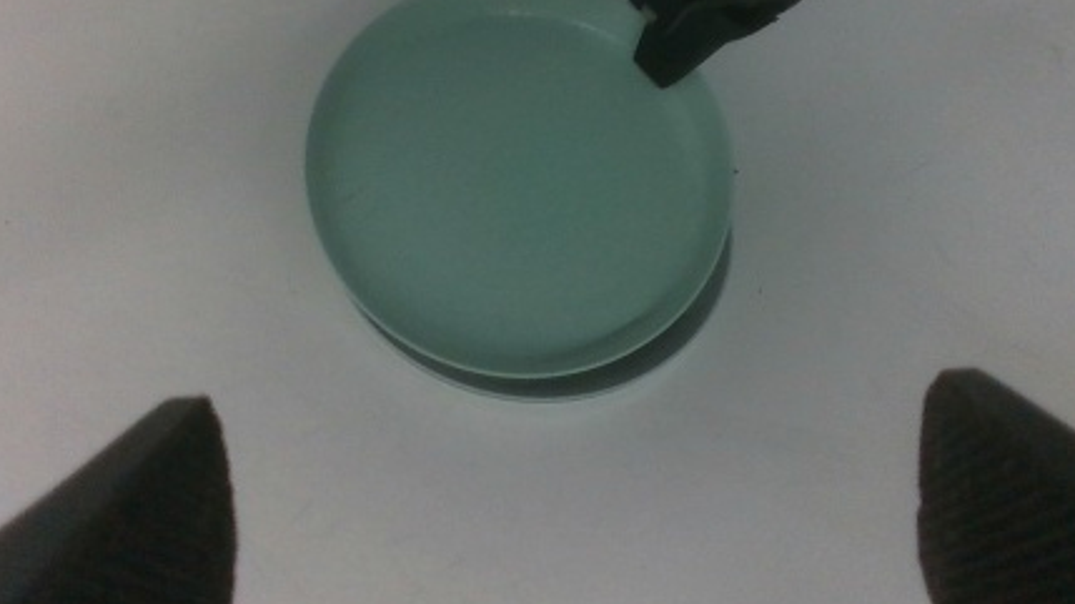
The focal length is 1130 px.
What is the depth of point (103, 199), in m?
0.549
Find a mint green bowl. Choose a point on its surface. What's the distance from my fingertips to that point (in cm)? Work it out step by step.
Where the fingertips would meet: pixel (583, 476), depth ≈ 11.9 cm
Mint green bowl: pixel (522, 176), depth ≈ 55.9 cm
Ahead = object depth - fingertip depth = 55.9 - 11.9 = 44.0 cm
Right of the fingertips ≈ -1.5 cm
Down from the fingertips ≈ -3.3 cm
Straight-line distance = √(ahead² + right² + down²) = √(44.0² + (-1.5)² + (-3.3)²) = 44.1 cm
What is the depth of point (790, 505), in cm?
47.8
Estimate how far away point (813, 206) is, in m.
0.571
